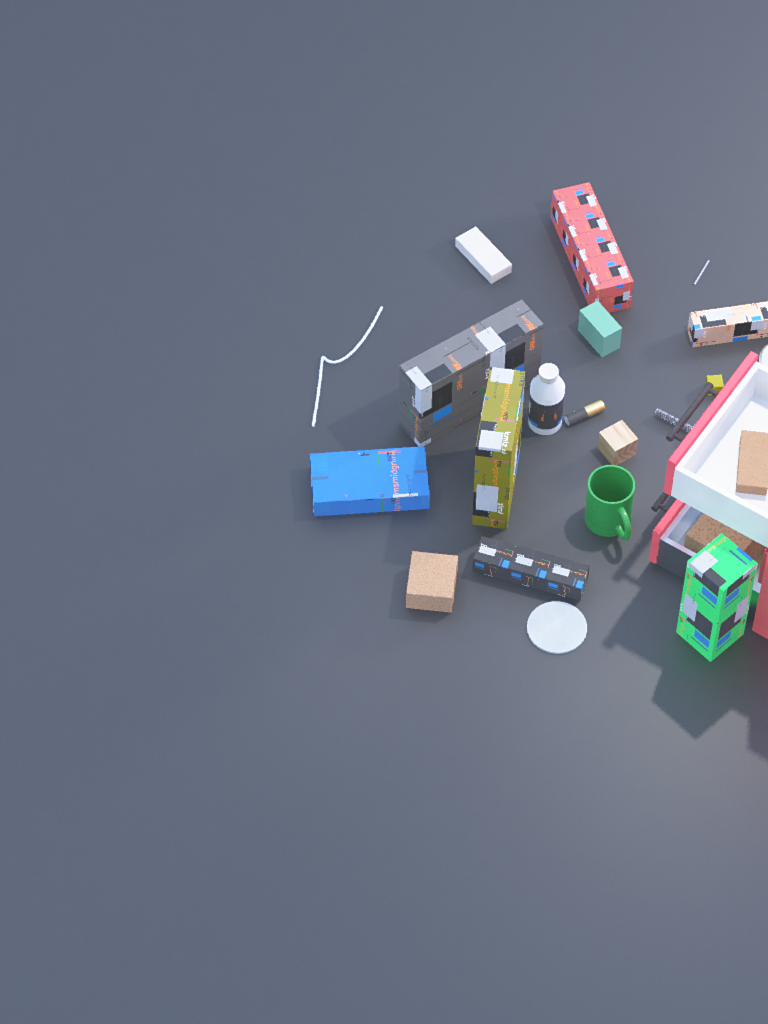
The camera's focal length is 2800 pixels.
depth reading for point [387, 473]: 4.32m
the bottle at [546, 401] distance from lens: 4.34m
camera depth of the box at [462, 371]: 4.30m
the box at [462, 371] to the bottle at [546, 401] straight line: 0.14m
